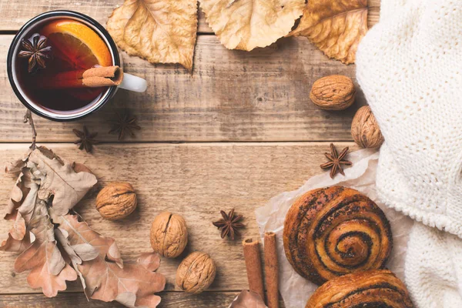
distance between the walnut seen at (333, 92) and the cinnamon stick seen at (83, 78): 20.8 cm
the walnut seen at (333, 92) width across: 3.0 cm
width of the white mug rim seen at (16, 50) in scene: 8.8 cm
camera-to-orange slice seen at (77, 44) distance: 59.3 cm
